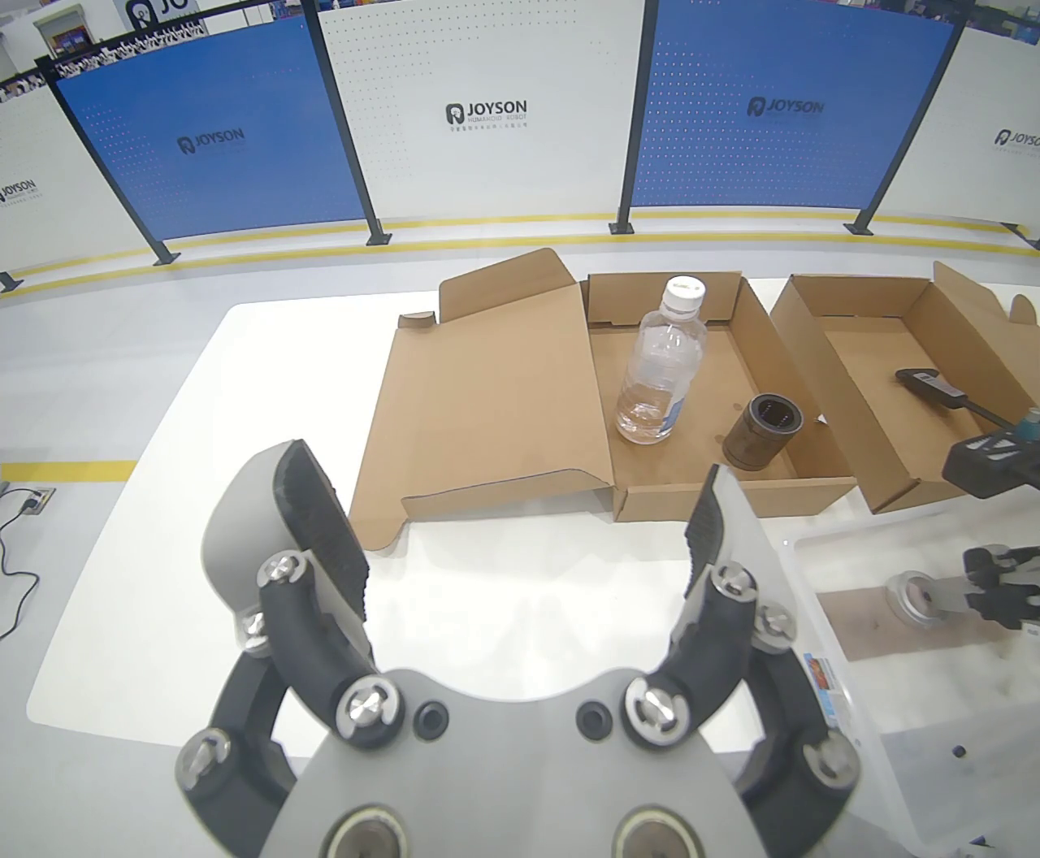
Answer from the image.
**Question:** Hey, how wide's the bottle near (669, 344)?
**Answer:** 5.7 centimeters.

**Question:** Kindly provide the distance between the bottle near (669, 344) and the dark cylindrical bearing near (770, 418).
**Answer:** 15.3 centimeters.

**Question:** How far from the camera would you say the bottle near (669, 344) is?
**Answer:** 32.4 centimeters.

